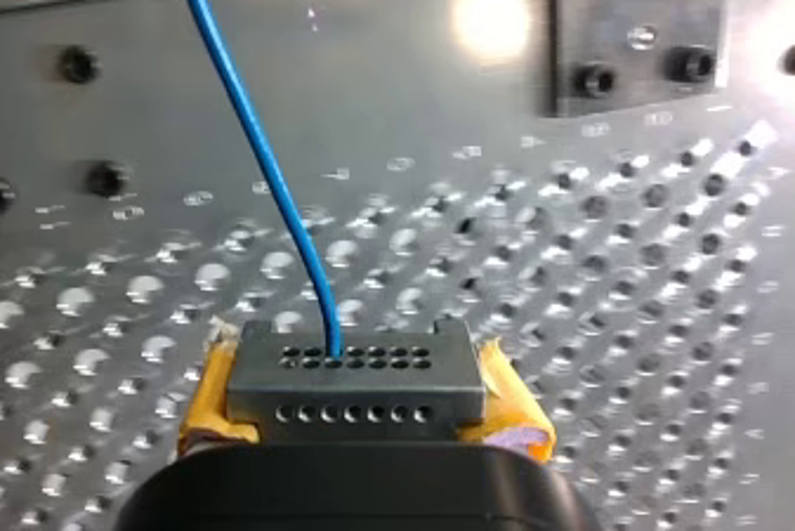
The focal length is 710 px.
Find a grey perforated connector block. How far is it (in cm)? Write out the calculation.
Location: (397, 392)
Edges: (229, 382), (479, 379)
Span in the image = sqrt((479 - 229)^2 + (382 - 379)^2) = 250 px
Real span: about 4.0 cm
Depth = focal length * real span / span in the image = 710 * 4.0 / 250 = 11.4 cm
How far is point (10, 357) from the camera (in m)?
0.21
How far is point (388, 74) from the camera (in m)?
0.20
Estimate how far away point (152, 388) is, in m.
0.22
